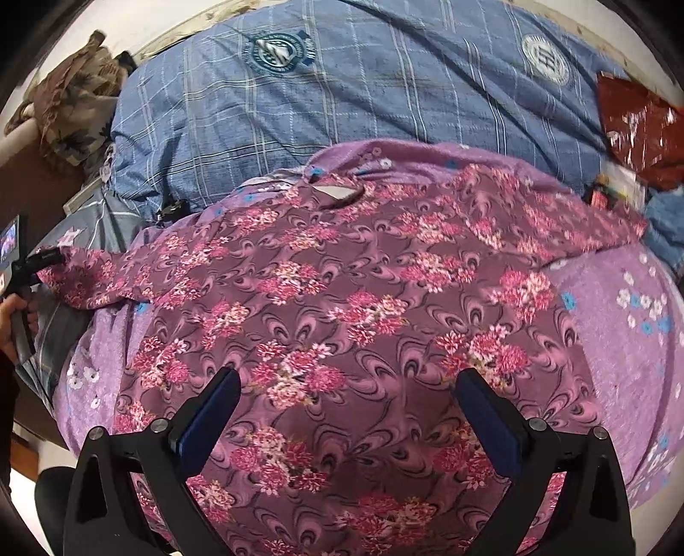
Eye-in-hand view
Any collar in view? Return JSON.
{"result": true}
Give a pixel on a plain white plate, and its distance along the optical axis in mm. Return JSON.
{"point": null, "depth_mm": null}
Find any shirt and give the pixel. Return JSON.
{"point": [364, 308]}
